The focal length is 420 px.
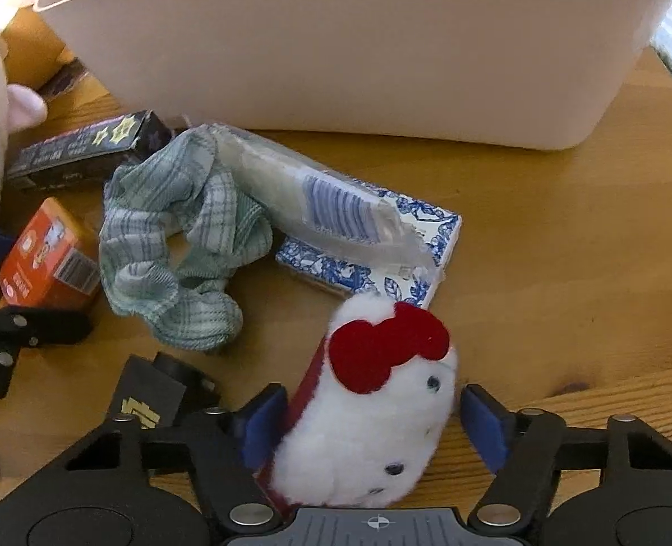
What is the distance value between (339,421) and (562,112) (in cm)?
15.7

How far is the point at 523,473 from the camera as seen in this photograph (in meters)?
0.063

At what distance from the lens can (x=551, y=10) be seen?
0.351 ft

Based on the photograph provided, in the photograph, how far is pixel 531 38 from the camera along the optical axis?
0.122 meters

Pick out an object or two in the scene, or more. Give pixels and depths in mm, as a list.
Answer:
- white plush [374, 408]: 121 mm

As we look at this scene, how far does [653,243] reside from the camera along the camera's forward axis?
0.166m

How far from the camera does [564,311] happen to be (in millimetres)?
164

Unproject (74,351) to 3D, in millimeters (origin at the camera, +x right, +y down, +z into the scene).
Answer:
(-145, 40, 194)

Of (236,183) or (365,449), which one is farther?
(236,183)

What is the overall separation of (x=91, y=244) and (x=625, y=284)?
0.265 metres

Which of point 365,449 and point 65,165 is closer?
point 365,449

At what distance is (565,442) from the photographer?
2.88 inches

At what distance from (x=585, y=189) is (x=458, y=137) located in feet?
0.231

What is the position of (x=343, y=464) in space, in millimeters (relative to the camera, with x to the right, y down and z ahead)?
(1, 59, 120)

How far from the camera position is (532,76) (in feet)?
0.462

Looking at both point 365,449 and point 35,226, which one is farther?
point 35,226

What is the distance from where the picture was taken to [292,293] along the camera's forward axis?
0.191 metres

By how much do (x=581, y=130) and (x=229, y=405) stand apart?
0.678 feet
